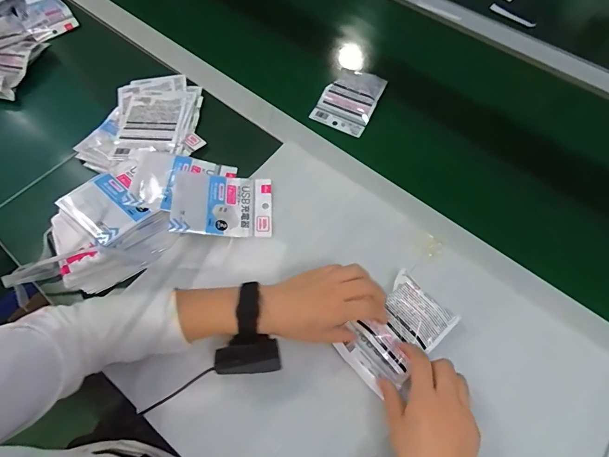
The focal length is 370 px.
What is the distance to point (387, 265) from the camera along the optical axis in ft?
1.631

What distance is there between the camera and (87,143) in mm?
599

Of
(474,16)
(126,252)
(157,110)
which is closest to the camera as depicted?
(126,252)

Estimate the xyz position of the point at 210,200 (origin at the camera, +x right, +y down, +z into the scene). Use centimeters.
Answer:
(-13.3, -4.0, 52.6)

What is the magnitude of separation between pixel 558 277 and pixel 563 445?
41.3 centimetres

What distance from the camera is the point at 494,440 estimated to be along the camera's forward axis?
40.5cm

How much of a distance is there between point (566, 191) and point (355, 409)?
2.020 feet

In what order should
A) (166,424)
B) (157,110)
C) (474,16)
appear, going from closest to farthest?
1. (166,424)
2. (157,110)
3. (474,16)

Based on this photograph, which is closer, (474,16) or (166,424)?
(166,424)

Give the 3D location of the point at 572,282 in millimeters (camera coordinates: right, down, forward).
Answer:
(511, 102, 707)

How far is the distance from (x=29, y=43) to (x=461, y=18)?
0.809 metres

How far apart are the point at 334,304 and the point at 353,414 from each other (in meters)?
0.129

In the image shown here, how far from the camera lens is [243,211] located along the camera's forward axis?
536 mm

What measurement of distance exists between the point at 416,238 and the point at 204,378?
1.074ft

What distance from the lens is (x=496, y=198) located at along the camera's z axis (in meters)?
0.790

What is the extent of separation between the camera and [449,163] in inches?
31.93

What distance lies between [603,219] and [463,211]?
0.243 meters

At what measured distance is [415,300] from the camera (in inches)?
17.71

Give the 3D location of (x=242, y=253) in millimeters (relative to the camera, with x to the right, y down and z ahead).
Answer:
(-85, 35, 509)

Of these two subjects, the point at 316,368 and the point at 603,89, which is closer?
the point at 316,368

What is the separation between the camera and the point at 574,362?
43.4 cm

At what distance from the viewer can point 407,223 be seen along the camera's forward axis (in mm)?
525
